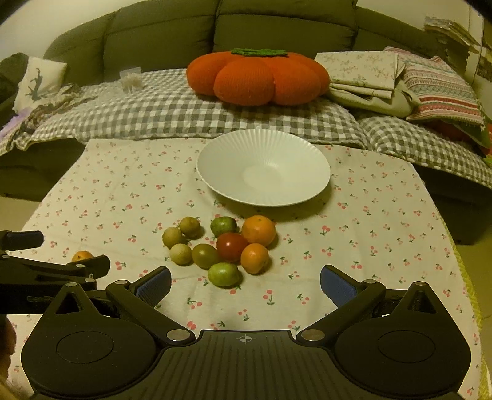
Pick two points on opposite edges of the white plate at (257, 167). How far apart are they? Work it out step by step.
True size ≈ 20.8 cm
Edges: (198, 157), (329, 178)
Size in pixels = √((329 − 198)² + (178 − 157)²) = 133 px
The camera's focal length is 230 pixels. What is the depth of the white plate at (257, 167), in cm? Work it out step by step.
Depth = focal length × true size ÷ size in pixels = 230 × 20.8 ÷ 133 = 36.0 cm
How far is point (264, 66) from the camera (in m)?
0.415
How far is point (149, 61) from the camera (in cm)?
78.5
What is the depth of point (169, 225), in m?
0.307
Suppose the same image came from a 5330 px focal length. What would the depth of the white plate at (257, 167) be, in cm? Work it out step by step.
Depth = focal length × true size ÷ size in pixels = 5330 × 20.8 ÷ 133 = 833.6 cm
